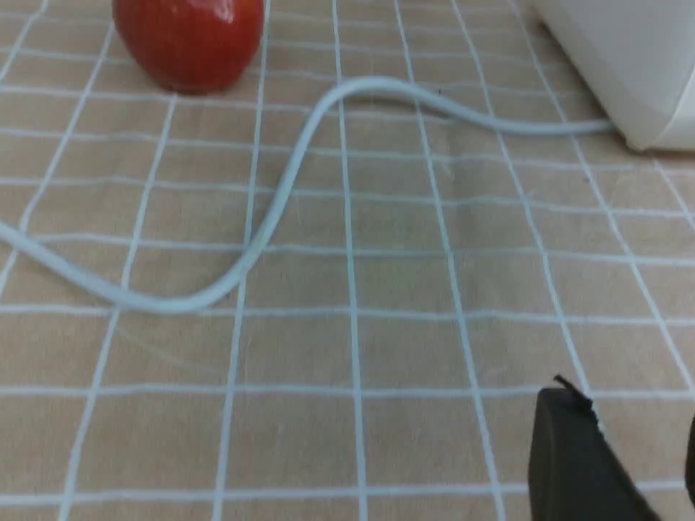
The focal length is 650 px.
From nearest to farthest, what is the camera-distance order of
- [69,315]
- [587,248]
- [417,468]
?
[417,468], [69,315], [587,248]

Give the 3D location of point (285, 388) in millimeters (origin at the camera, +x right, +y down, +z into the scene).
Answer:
(-21, 43, 223)

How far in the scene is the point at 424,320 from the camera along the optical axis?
248 mm

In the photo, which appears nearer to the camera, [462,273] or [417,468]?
[417,468]

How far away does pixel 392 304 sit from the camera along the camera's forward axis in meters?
0.254

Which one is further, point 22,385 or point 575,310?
point 575,310

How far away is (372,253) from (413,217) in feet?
0.102

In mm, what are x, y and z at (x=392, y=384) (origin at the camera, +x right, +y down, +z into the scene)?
(15, 43, 226)

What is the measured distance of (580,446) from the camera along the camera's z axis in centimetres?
8.9

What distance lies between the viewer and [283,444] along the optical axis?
20.8cm

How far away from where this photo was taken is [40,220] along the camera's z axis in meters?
0.276

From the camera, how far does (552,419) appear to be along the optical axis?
98 mm

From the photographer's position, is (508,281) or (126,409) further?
(508,281)

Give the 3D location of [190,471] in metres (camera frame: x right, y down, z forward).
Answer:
(-0.047, 0.064, 0.200)

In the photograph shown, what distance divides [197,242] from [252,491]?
0.377ft

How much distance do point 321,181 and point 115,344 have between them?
12.1 centimetres

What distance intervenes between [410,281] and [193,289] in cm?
8.5

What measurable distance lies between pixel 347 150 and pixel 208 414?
160 mm

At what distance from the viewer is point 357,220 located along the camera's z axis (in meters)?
0.290

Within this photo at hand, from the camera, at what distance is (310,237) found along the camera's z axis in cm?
27.9

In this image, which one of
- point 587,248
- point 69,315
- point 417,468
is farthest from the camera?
point 587,248

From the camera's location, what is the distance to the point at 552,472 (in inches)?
3.37

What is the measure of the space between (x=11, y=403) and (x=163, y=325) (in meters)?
0.052
